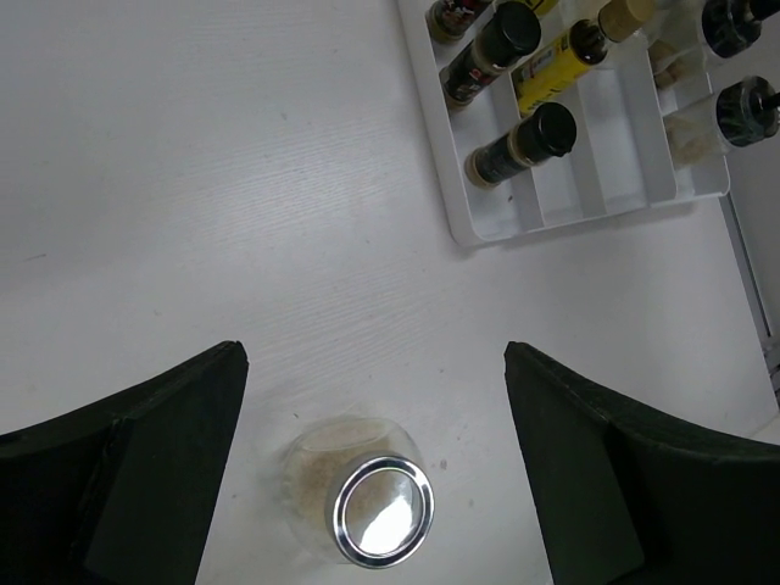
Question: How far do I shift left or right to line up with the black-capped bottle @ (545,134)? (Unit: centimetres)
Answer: 12.0 centimetres to the right

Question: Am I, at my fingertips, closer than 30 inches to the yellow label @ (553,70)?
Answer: yes

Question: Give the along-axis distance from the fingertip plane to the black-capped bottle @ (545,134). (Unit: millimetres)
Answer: approximately 236 millimetres

